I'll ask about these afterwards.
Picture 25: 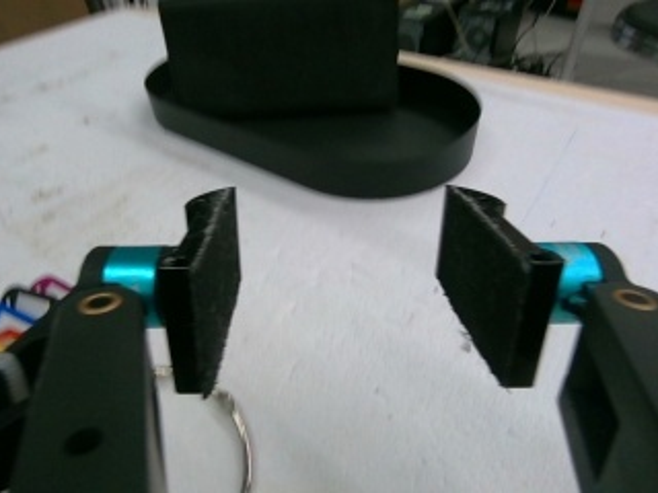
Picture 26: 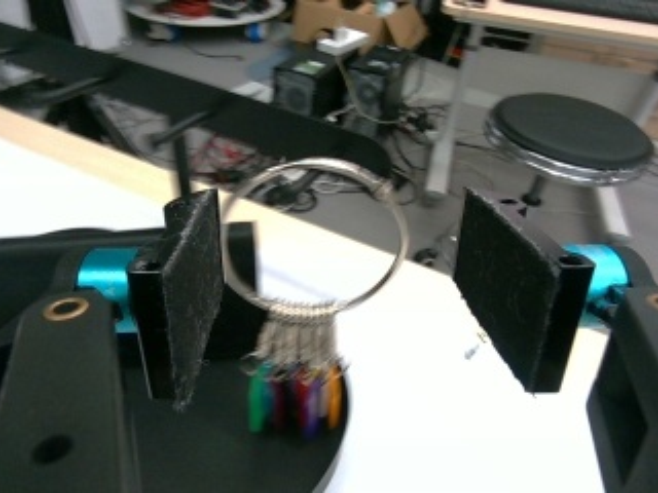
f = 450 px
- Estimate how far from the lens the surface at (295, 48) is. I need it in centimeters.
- 258.0 cm.
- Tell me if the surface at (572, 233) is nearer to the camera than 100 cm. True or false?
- False.
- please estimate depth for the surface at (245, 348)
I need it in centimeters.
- 31.2 cm.
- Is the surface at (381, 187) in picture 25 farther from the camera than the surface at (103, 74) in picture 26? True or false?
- True.
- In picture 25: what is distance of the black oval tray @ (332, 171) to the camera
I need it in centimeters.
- 27.9 cm.
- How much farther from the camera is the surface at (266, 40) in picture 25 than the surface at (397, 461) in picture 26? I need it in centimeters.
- 6.9 cm.
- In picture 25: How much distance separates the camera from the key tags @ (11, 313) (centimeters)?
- 21.4 cm.
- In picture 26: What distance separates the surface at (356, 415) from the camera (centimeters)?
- 29.5 cm.
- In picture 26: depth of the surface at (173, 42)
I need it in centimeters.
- 251.8 cm.
